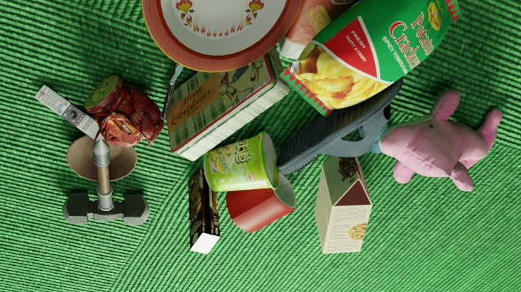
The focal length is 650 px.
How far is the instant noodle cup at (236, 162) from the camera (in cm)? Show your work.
Opposite edges: (203, 162), (276, 162)
Actual span across the line of sight ≈ 12.3 cm
Span in pixels = 276 - 203 = 73 px
Depth = focal length · actual span / span in pixels = 650 · 12.3 / 73 = 109.5 cm
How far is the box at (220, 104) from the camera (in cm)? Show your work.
Opposite edges: (168, 138), (279, 59)
Actual span across the line of sight ≈ 20.2 cm
Span in pixels = √((279 - 168)² + (138 - 59)²) = 136 px
Depth = focal length · actual span / span in pixels = 650 · 20.2 / 136 = 96.5 cm
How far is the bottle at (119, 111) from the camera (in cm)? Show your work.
Opposite edges: (96, 86), (151, 143)
Actual span across the line of sight ≈ 12.1 cm
Span in pixels = √((151 - 96)² + (143 - 86)²) = 79 px
Depth = focal length · actual span / span in pixels = 650 · 12.1 / 79 = 99.6 cm
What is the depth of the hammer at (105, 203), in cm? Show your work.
Opposite edges: (86, 135), (86, 224)
Actual span across the line of sight ≈ 14.4 cm
Span in pixels = 224 - 135 = 89 px
Depth = focal length · actual span / span in pixels = 650 · 14.4 / 89 = 105.2 cm
